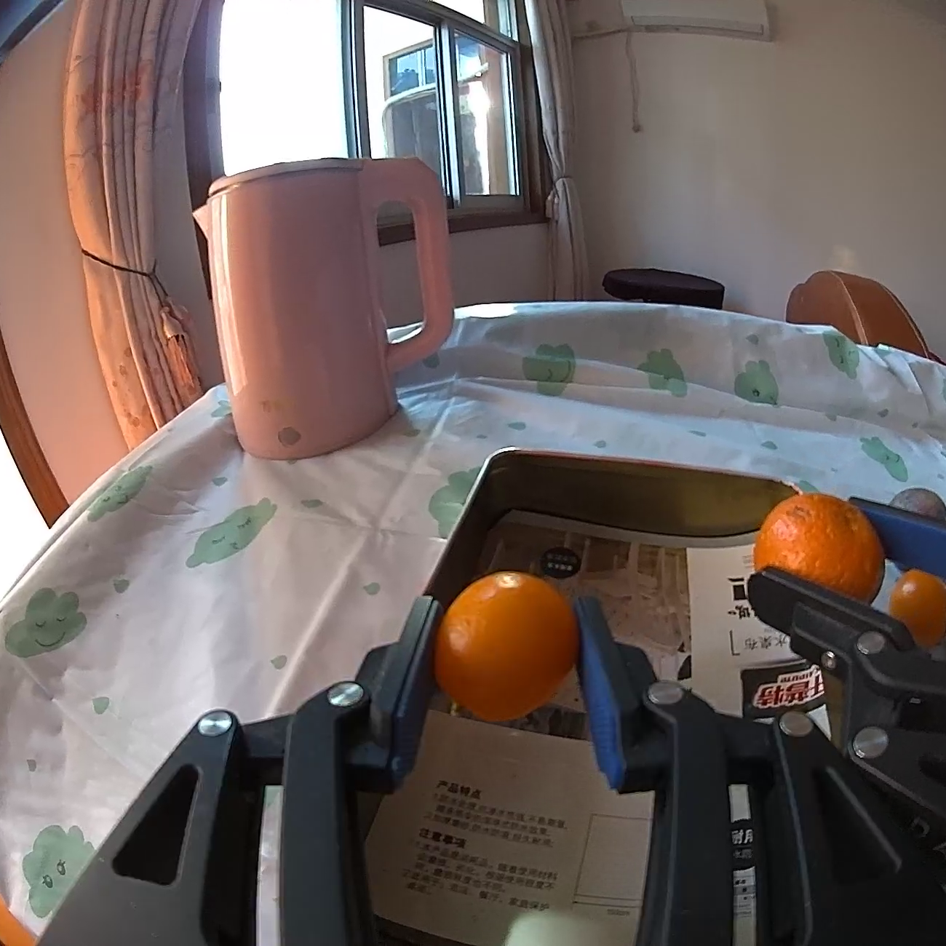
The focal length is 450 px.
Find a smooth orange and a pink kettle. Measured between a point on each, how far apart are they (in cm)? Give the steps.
Smooth orange: pixel (508, 635), depth ≈ 9.8 cm
Pink kettle: pixel (309, 356), depth ≈ 27.7 cm
Offset across the image ≈ 18.8 cm
Depth offset = 27.7 − 9.8 = 17.9 cm
Distance = √(offset across the image² + depth offset²) = √(18.8² + 17.9²) = 26.0 cm
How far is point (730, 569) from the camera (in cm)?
19.3
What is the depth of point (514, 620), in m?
0.099
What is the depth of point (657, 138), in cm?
169.1
